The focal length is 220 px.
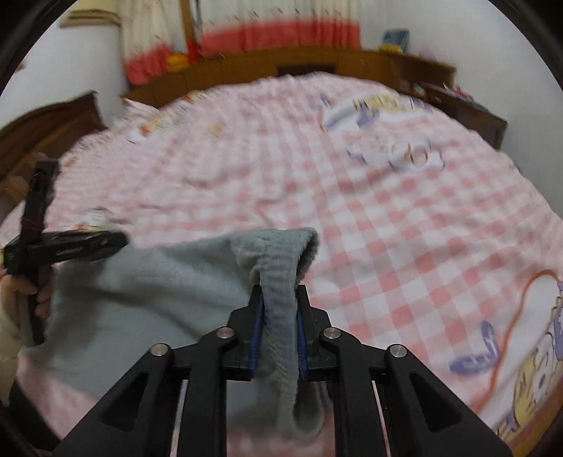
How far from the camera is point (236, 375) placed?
6.3cm

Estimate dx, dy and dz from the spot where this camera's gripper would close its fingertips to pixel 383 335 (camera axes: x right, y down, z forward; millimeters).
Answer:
(78, 41, 14)

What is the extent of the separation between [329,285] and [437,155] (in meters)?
0.225

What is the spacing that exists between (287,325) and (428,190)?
218 mm

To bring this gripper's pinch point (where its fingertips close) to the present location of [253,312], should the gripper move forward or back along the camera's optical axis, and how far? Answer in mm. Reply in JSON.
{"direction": "back", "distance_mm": 36}

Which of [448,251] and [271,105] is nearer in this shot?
[448,251]

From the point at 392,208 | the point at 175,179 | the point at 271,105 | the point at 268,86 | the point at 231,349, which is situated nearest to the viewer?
the point at 231,349

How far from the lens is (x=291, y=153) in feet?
1.099

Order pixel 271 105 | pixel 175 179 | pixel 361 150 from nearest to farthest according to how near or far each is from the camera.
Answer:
pixel 361 150
pixel 175 179
pixel 271 105

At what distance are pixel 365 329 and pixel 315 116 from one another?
44.2cm

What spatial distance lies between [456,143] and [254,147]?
35.2cm

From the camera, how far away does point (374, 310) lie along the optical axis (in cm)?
15.9

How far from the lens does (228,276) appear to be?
0.479 ft

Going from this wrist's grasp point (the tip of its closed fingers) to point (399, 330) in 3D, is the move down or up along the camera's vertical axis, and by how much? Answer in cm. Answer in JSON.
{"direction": "down", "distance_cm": 3.7}

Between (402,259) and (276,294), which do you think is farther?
(402,259)

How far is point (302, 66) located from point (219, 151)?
6.270 ft

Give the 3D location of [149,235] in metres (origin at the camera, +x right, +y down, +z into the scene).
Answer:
(-0.186, -0.002, 0.263)

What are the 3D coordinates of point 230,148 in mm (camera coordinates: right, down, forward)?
(-102, -175, 398)

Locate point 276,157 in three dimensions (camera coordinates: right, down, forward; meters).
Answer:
(-0.008, -0.130, 0.341)

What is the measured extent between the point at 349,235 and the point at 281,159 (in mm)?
185

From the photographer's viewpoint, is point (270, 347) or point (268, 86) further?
point (268, 86)

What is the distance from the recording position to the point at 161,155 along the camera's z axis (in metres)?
0.424

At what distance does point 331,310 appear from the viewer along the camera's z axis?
17.1 centimetres

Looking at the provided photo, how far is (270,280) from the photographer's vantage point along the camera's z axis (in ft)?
0.379

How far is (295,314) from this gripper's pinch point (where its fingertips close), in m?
0.027

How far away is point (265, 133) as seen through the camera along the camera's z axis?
428 mm

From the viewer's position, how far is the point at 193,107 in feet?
2.230
